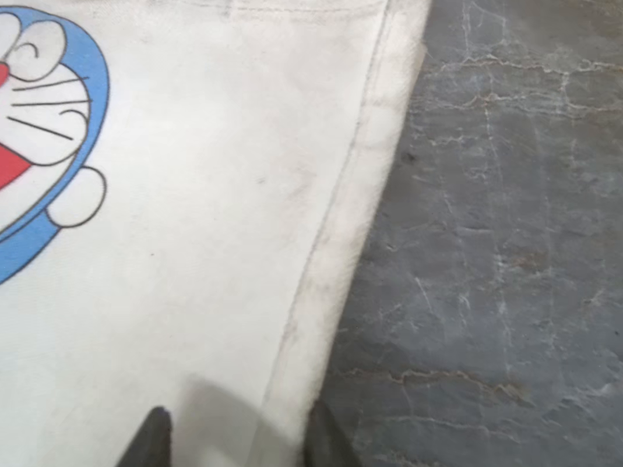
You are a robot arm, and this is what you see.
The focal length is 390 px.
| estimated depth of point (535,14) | 7.9 inches. |
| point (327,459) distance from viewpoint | 3.2 inches. |
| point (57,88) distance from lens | 5.0 inches. |
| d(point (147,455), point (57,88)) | 4.8 inches. |
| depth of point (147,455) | 2.9 inches. |
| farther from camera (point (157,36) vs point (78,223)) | Point (157,36). |
